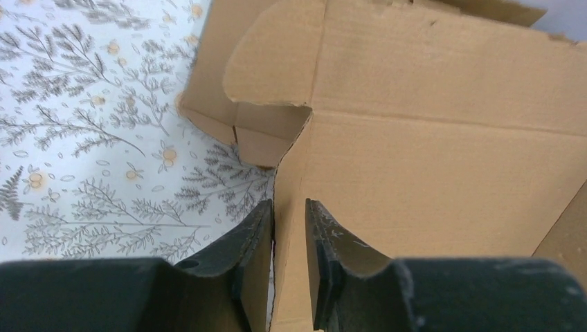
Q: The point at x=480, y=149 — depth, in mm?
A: 194 mm
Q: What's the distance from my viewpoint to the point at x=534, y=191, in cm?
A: 22.7 cm
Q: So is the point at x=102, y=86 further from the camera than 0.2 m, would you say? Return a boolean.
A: True
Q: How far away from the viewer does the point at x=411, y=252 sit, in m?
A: 0.224 m
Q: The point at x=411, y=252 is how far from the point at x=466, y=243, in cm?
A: 5.0 cm
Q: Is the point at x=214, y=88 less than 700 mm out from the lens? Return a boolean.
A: True
